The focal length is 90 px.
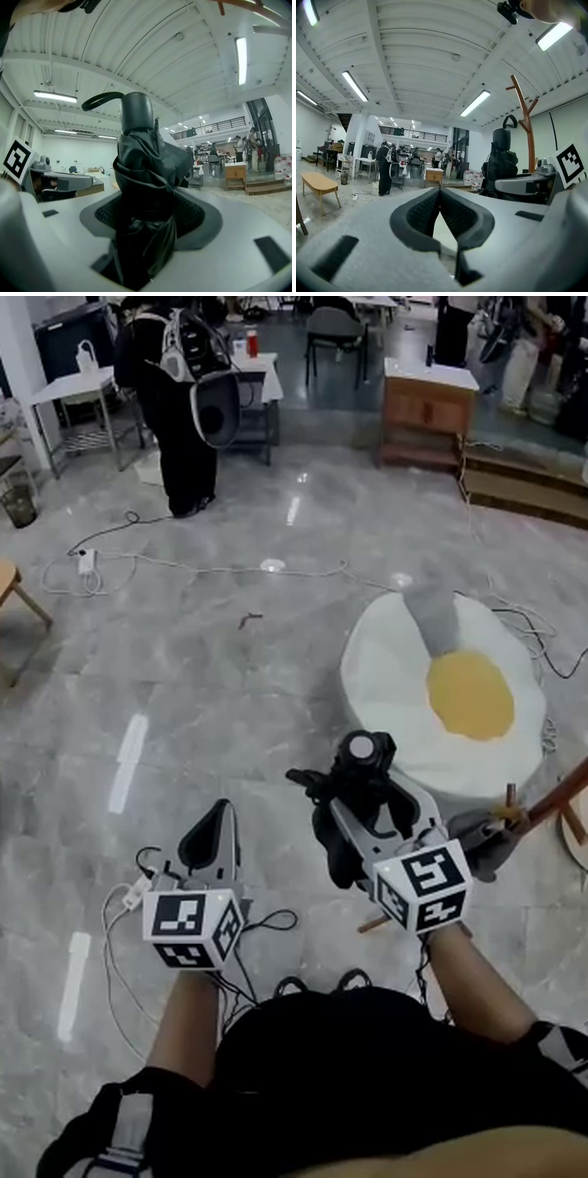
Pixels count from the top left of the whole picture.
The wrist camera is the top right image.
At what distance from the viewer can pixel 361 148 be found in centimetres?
266.7

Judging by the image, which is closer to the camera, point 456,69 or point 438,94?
point 456,69

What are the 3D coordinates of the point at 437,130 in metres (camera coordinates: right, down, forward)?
(-0.271, -0.969, 5.465)

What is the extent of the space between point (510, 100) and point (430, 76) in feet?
7.45

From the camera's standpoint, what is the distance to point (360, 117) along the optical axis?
267.4 centimetres

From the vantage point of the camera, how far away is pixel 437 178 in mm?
2932

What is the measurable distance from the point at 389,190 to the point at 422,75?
3008 millimetres

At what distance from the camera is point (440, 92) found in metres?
2.13

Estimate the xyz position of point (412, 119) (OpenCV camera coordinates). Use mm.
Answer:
(-1247, -1134, 3479)

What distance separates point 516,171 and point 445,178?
3895 millimetres

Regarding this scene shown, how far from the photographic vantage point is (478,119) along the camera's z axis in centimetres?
342.5

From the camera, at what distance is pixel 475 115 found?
3136 millimetres

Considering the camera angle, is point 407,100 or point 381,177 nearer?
point 381,177

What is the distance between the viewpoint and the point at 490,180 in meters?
0.17

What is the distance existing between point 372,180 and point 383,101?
9.201 feet

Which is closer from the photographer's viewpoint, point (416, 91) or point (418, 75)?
point (418, 75)

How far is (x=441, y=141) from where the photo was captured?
549.5 cm
